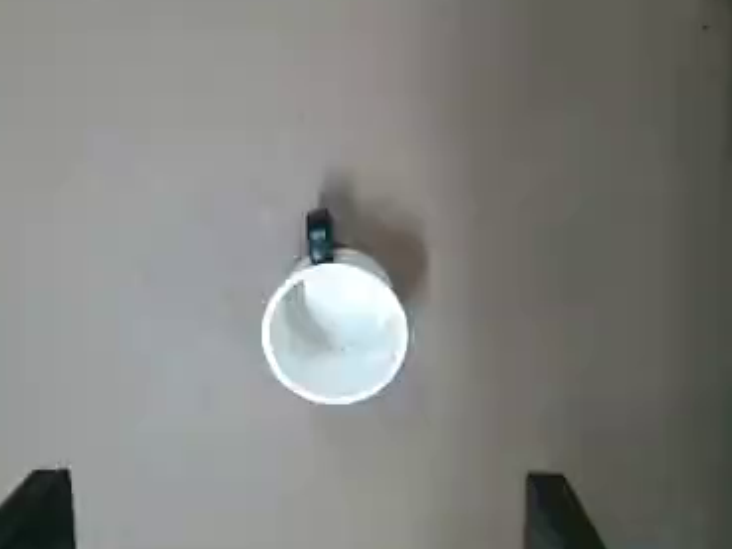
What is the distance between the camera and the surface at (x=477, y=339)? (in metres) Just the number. 0.602
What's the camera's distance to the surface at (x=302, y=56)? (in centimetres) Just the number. 55.2
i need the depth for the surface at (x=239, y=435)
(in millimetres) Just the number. 615
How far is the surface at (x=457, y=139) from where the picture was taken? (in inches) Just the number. 22.3
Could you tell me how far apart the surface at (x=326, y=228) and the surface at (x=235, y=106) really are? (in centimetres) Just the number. 11.6
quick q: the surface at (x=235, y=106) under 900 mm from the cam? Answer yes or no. yes
